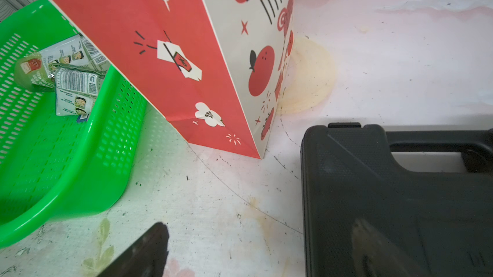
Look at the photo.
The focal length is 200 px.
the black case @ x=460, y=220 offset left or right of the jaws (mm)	right 134
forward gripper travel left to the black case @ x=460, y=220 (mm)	26
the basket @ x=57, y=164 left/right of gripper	left
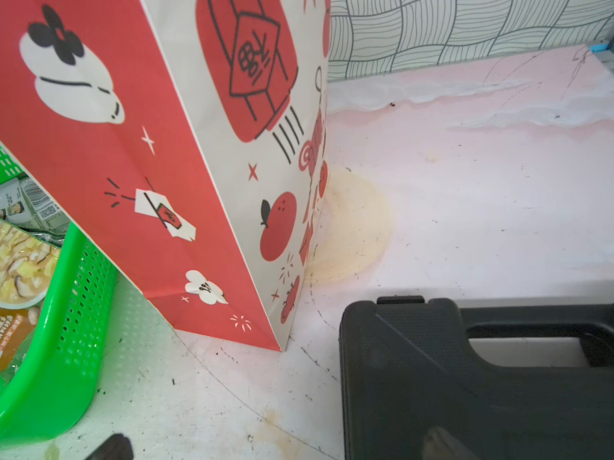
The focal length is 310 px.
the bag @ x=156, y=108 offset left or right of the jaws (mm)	left 44
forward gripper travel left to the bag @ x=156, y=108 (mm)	62
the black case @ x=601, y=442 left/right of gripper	right
